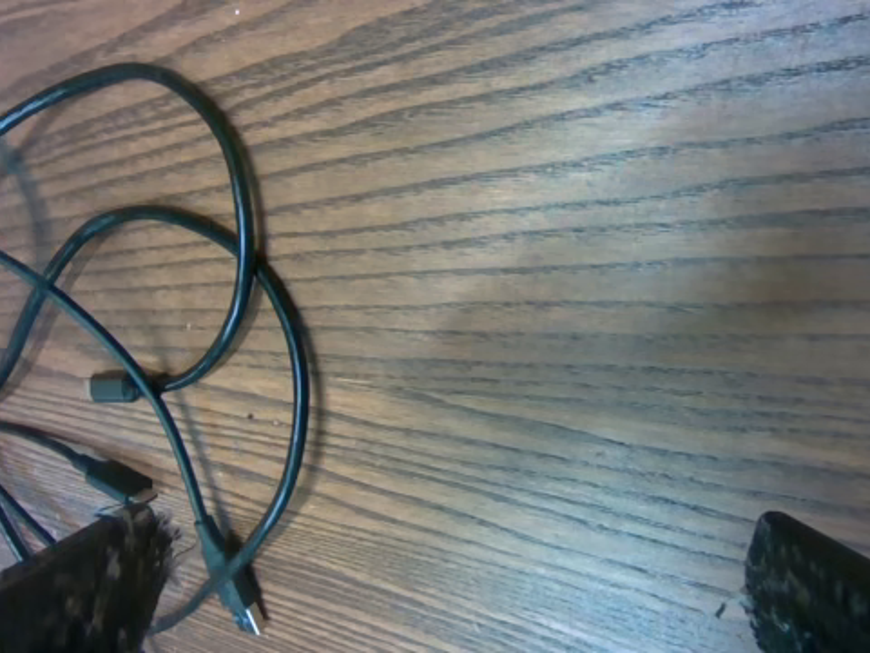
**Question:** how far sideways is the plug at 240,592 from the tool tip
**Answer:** 3.3 inches to the left

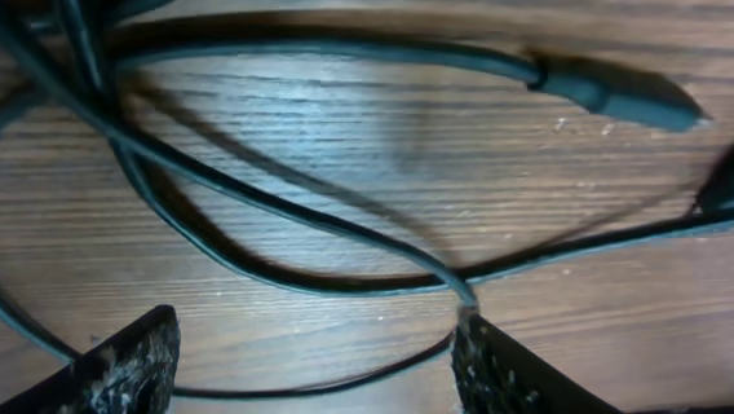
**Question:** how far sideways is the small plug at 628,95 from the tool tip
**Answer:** 2.3 inches to the right

